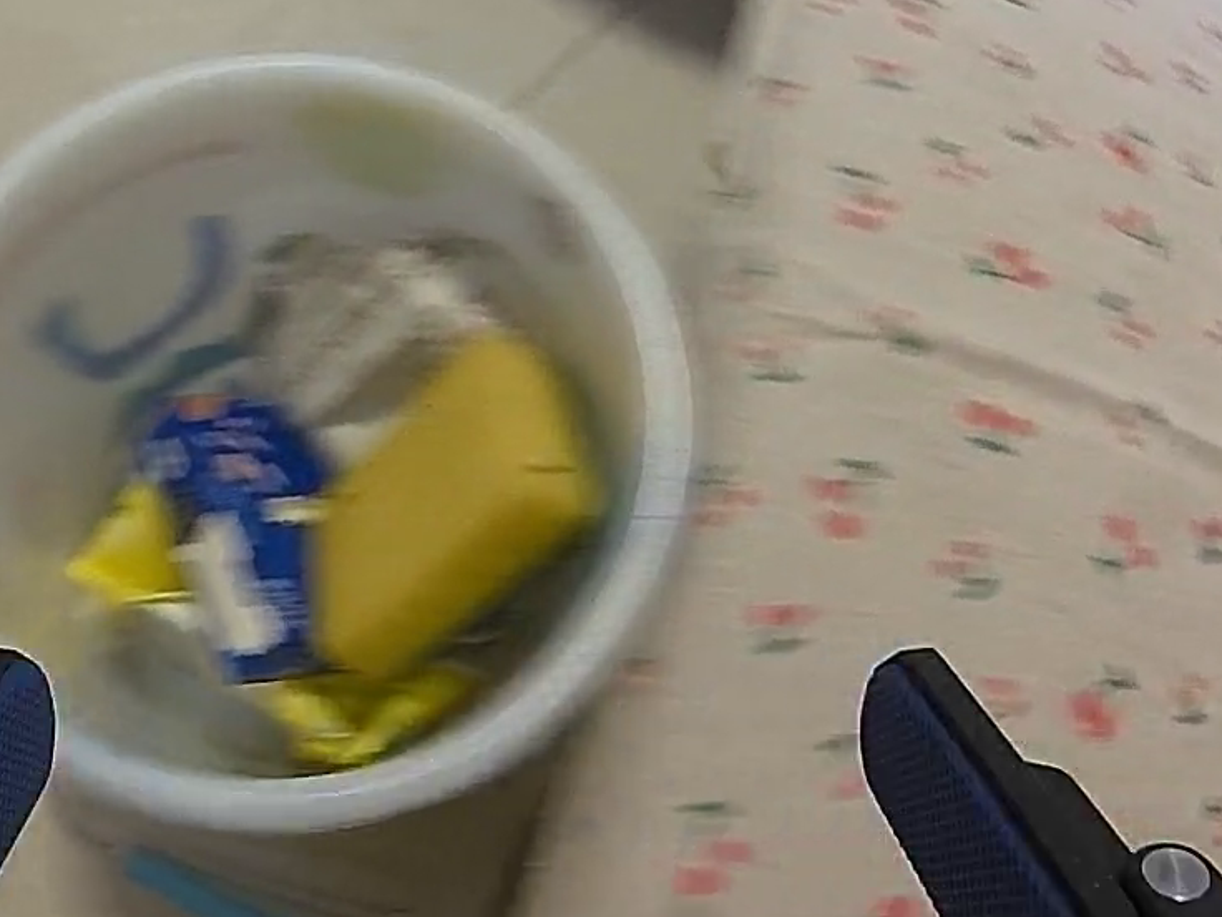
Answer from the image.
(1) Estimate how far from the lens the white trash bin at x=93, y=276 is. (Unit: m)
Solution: 0.282 m.
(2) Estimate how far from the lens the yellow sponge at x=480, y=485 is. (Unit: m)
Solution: 0.244 m.
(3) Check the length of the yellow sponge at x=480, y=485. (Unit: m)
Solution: 0.091 m.
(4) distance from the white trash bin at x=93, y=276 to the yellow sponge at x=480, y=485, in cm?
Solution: 12.9 cm.
